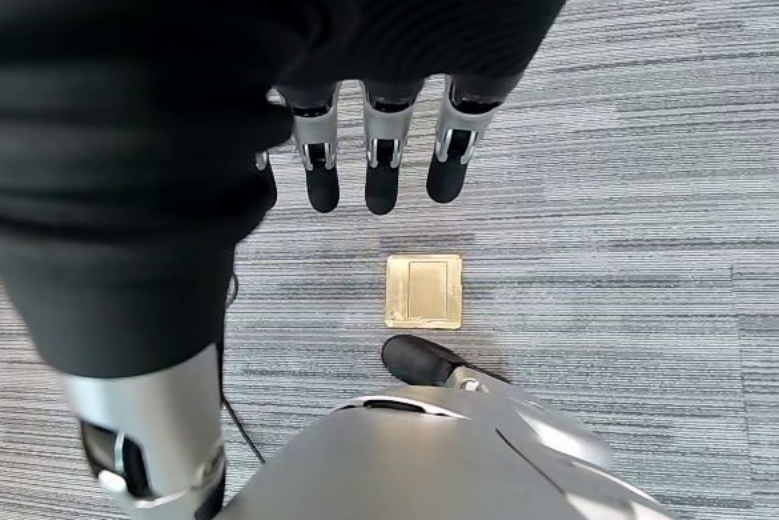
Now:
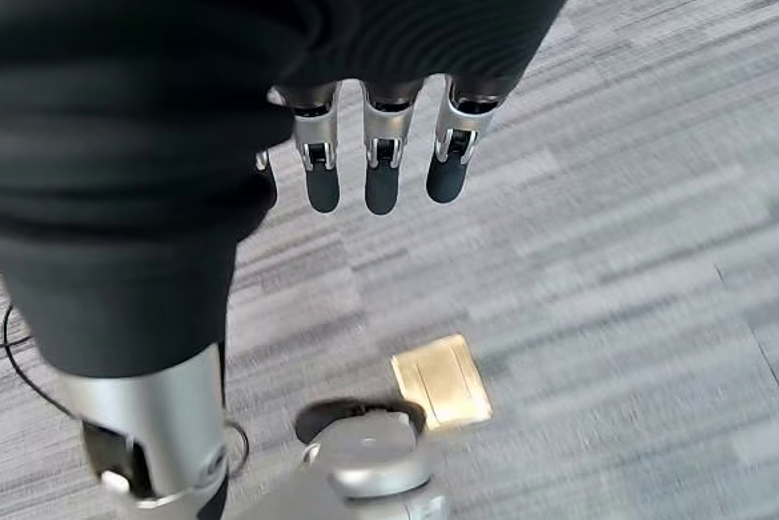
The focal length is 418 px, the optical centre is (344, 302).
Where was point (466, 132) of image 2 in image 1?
on the gripper
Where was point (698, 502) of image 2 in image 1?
[620, 470]
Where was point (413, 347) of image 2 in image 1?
[409, 249]
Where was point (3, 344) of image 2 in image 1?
hidden
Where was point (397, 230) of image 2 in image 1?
hidden
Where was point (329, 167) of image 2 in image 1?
on the gripper
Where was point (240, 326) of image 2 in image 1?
hidden
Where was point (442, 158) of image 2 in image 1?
on the gripper
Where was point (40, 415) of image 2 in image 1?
hidden
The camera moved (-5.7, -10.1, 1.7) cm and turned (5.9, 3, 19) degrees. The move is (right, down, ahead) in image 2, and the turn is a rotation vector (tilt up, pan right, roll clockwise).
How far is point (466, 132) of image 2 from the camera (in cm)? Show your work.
In image 1: it moves with the camera, so can't triangulate
Depth by eye ≈ 14.2 cm
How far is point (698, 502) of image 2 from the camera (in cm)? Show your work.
In image 1: (620, 470)
Lens distortion: small
Corrected for the turn = (620, 470) rotated by (-5.9, -3, -19) degrees = (645, 417)
Parallax in y = 417 - 502 = -85 px
Pixels from centre = 417 - 302 = 115 px
Depth = (focal length * move down - pixels from centre * move ahead) / parallax = (418 * (-10.1) - 115 * 1.7) / (-85) = (-4221.8 - 195.5) / (-85) = -4417.3 / (-85) = 52.0 cm
